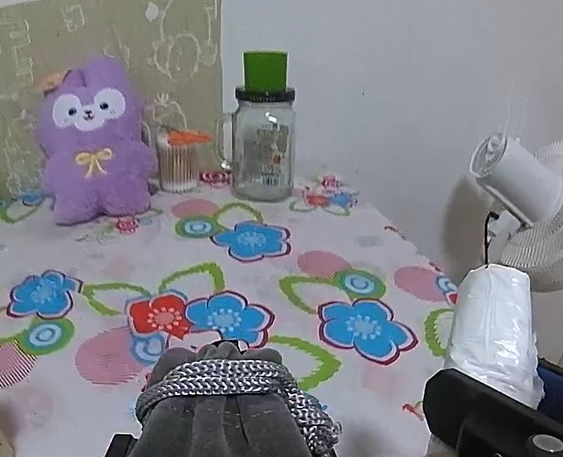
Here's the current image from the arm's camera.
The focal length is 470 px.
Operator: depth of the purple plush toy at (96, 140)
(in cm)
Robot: 51.1cm
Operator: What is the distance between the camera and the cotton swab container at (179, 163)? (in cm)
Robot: 59.7cm
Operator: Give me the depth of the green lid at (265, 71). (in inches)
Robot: 20.8in
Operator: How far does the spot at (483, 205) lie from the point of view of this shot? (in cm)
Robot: 90.7cm
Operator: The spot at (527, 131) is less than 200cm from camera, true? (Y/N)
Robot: Y
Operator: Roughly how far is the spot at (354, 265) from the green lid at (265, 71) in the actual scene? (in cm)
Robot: 24.8cm
